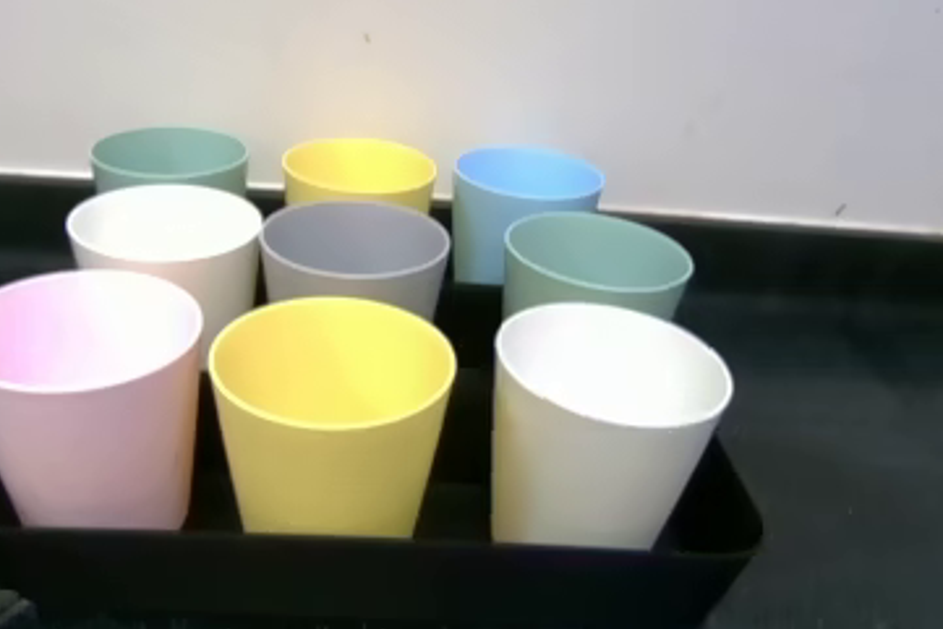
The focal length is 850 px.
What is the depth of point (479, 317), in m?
0.420
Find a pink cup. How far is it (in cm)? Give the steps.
Position in the image: (71, 345)
Edges: (68, 526), (76, 273)
Span in the image = sqrt((76 - 68)^2 + (526 - 273)^2) = 253 px
Actual span ≈ 8.6 cm
Depth = focal length * actual span / span in the image = 850 * 8.6 / 253 = 28.9 cm
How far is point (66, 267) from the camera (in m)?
0.520
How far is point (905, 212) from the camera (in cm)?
52.3
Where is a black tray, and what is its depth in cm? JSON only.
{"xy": [445, 578], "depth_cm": 28.3}
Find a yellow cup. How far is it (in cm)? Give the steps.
Position in the image: (333, 369)
Edges: (326, 534), (335, 299)
Span in the image = sqrt((335 - 326)^2 + (534 - 299)^2) = 235 px
Actual span ≈ 8.4 cm
Depth = focal length * actual span / span in the image = 850 * 8.4 / 235 = 30.4 cm
